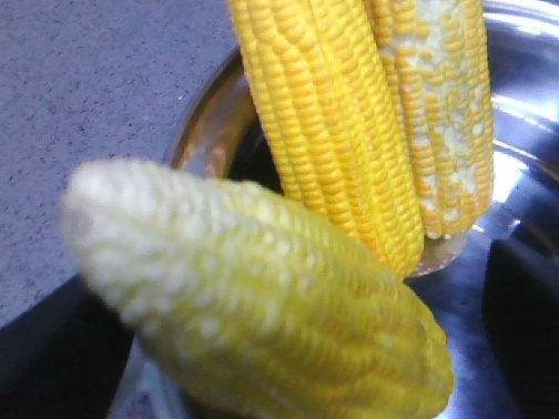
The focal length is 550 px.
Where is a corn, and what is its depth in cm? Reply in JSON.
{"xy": [273, 315], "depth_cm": 9.8}
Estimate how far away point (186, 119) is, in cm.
19.7
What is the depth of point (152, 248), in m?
0.084
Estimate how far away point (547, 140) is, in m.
0.280
